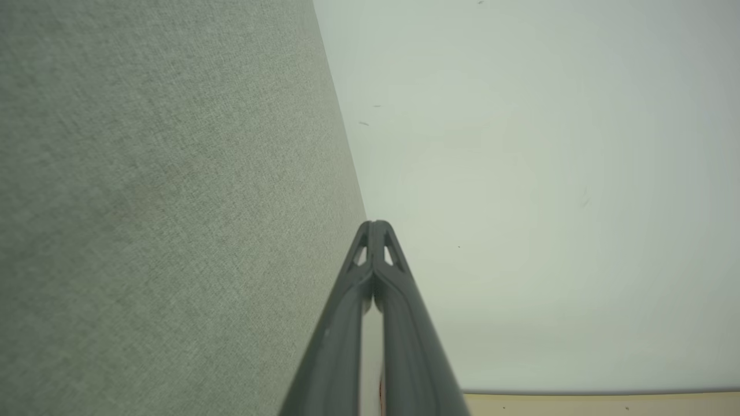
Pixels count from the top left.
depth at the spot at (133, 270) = 0.123 m
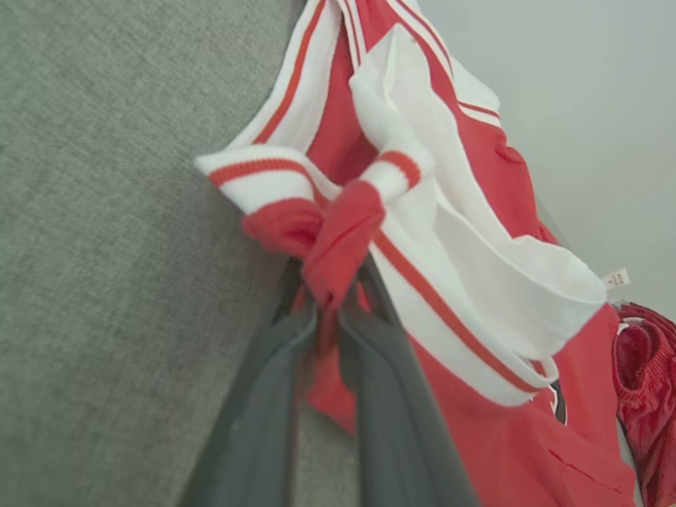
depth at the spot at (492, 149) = 0.300 m
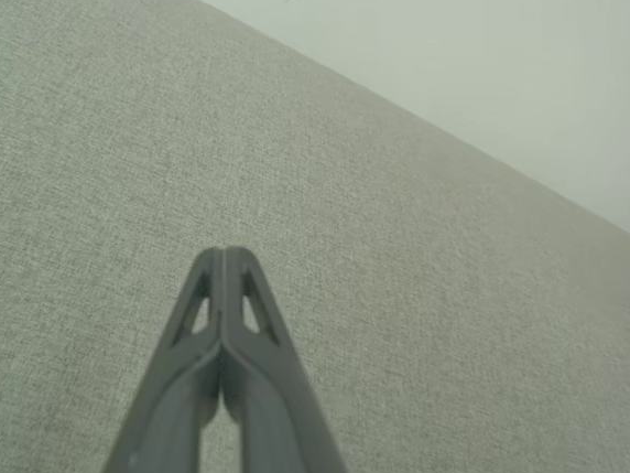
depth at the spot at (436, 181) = 0.400 m
